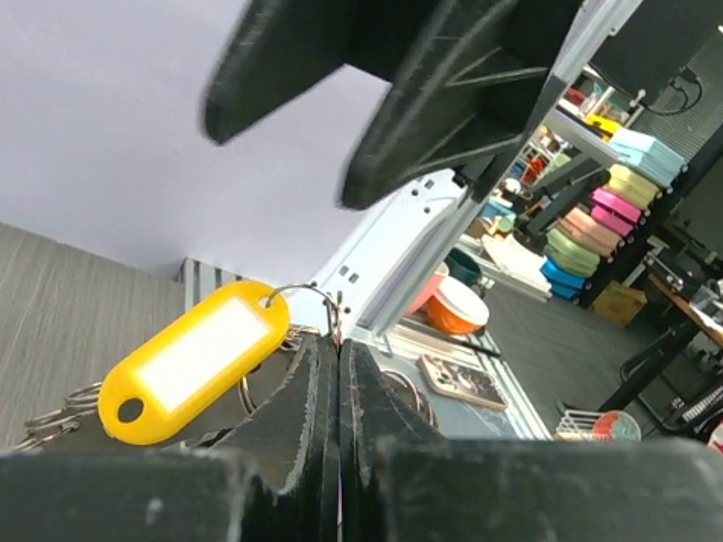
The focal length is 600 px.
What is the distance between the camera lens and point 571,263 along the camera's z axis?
4630 millimetres

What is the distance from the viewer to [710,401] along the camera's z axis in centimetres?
364.2

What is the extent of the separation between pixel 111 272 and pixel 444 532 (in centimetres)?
69.2

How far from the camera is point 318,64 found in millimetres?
177

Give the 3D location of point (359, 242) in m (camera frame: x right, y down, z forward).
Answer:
(-0.002, -0.024, 0.494)

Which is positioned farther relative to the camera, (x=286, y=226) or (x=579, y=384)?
(x=579, y=384)

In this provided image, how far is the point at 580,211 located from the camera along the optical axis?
15.067 ft

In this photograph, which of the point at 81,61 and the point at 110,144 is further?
the point at 110,144

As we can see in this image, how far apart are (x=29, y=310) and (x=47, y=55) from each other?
25.9cm

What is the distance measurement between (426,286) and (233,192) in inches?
13.64

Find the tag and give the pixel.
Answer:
(190,360)

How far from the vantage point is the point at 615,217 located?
455.2 centimetres

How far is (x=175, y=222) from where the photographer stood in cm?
73.4

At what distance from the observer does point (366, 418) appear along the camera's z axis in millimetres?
91

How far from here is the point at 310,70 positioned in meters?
0.174

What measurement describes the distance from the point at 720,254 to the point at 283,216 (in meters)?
4.388

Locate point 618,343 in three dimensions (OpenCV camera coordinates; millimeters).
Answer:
(2032, 577, 4720)

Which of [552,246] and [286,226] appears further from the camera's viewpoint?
[552,246]
